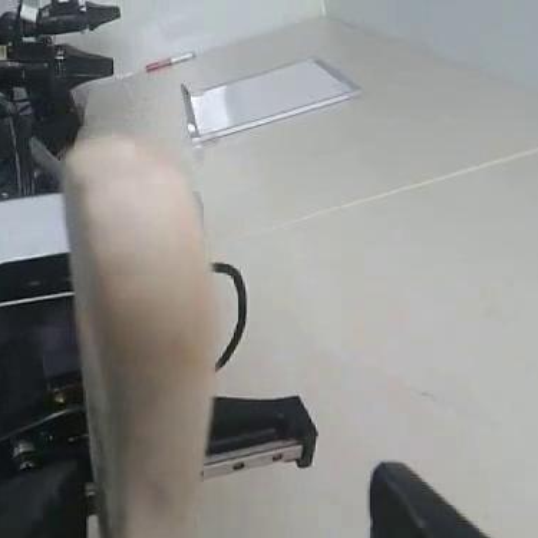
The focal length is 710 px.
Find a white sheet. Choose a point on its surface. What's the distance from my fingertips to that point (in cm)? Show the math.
Where the fingertips would meet: pixel (233, 515), depth ≈ 12.0 cm
White sheet: pixel (270, 93), depth ≈ 137.0 cm
Ahead = object depth - fingertip depth = 137.0 - 12.0 = 125.0 cm
Right of the fingertips ≈ 8.7 cm
Down from the fingertips ≈ -46.4 cm
Distance = sqrt(ahead^2 + right^2 + down^2) = sqrt(125.0^2 + 8.7^2 + (-46.4)^2) = 133.6 cm
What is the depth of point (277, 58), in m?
1.665
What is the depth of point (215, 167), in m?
1.044
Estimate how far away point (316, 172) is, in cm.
91.4
